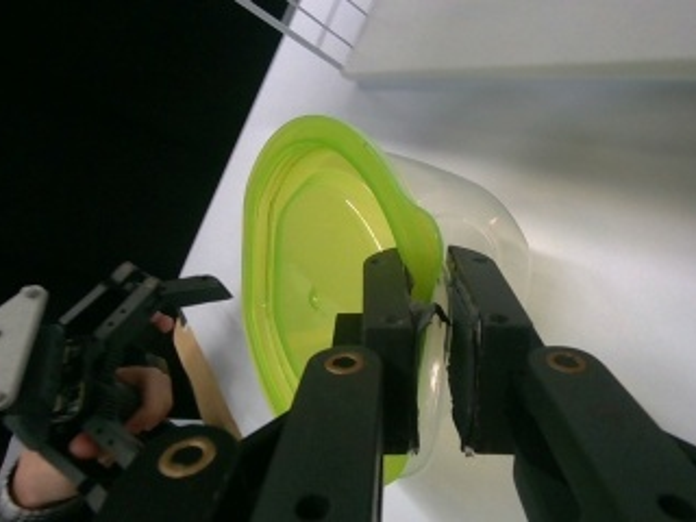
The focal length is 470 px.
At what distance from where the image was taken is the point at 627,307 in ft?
0.47

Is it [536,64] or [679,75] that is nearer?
[679,75]

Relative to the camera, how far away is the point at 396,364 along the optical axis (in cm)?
7.7

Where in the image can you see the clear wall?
[488, 233]

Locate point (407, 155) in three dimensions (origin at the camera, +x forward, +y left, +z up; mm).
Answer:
(259, -33, 58)

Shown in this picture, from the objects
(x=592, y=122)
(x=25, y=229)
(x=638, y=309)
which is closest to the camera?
(x=638, y=309)

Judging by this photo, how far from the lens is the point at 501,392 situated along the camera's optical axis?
76mm

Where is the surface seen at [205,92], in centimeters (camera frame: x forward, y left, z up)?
(113.2, 33.1, 39.5)

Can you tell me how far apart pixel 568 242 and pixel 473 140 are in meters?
0.08

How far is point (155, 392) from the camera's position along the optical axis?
1.100 feet

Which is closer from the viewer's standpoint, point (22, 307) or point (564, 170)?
point (564, 170)

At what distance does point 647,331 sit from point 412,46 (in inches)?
7.69

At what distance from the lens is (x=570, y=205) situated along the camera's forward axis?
0.17 m

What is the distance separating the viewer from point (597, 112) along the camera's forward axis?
172mm

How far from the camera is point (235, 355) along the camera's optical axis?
35.5 cm

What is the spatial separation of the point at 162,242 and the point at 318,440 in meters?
1.23

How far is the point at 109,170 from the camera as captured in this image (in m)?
1.10

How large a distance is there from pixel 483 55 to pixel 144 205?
1090mm

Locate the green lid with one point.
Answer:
(316, 251)
